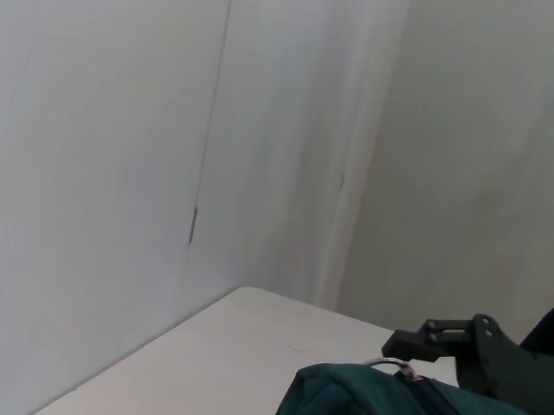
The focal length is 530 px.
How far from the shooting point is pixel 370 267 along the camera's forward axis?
163.3cm

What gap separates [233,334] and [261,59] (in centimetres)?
34.0

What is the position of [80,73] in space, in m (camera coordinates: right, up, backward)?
(-0.133, 0.096, -0.370)

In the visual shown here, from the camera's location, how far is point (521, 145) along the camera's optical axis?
1.44 meters

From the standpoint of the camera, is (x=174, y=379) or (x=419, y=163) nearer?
(x=174, y=379)

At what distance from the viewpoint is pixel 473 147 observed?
148.3 centimetres

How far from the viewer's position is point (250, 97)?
642 millimetres

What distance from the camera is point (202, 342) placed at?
0.61 meters

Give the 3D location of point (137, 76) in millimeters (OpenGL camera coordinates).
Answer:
(-108, 108, -429)

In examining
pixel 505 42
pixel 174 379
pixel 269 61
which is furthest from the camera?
pixel 505 42

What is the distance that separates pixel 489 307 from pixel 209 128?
1.22m

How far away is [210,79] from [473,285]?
4.009 ft

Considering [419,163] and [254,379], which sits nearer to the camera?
[254,379]

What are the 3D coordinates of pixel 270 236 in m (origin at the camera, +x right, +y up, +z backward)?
(-0.001, -0.044, -0.866)

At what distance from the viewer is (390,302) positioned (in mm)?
1619

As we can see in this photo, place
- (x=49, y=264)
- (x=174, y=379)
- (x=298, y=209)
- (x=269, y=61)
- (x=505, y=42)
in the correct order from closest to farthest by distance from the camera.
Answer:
1. (x=49, y=264)
2. (x=174, y=379)
3. (x=269, y=61)
4. (x=298, y=209)
5. (x=505, y=42)

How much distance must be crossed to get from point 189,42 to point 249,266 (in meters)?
0.41

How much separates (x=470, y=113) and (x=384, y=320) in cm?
66.1

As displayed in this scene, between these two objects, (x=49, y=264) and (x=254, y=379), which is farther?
(x=254, y=379)

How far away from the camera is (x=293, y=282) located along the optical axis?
42.70 inches

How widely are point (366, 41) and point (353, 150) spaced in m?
0.27

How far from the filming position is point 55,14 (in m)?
0.34

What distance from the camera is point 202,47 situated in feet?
1.66
